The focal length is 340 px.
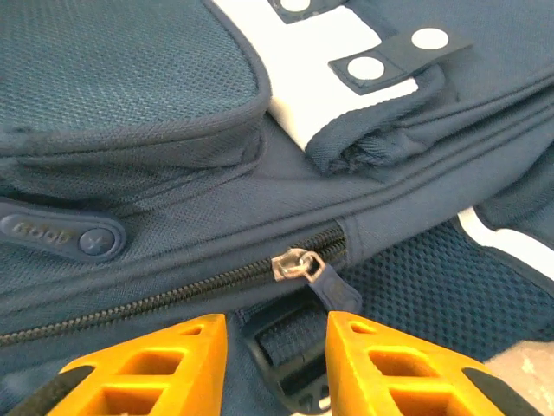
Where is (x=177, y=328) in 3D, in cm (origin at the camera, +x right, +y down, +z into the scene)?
(-2.3, 2.9, 8.2)

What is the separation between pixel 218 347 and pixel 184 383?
0.028 metres

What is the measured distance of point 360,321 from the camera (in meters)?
0.085

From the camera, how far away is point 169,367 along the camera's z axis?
71 mm

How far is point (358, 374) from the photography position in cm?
6.3

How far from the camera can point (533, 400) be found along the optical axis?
0.175m

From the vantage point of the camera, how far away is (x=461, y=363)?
65 mm

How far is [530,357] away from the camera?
0.182m

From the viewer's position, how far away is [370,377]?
6.1 cm

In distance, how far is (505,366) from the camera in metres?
0.182

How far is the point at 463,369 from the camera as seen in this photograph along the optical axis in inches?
2.47

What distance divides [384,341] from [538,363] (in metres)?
0.167

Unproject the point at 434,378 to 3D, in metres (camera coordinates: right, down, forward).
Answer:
(0.029, 0.031, 0.062)

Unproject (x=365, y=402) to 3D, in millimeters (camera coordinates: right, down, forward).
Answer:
(15, 33, 57)
